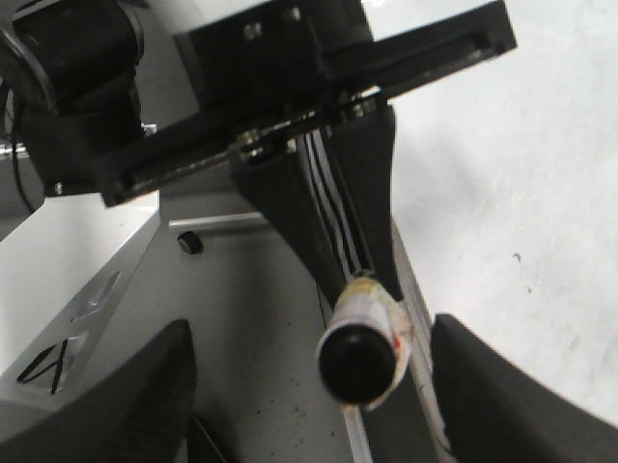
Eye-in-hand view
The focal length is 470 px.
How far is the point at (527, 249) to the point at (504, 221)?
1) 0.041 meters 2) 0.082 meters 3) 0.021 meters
3) 0.021 meters
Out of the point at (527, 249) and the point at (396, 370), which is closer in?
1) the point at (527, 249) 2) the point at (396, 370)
2) the point at (396, 370)
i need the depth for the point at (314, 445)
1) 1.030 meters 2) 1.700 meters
1) 1.030 meters
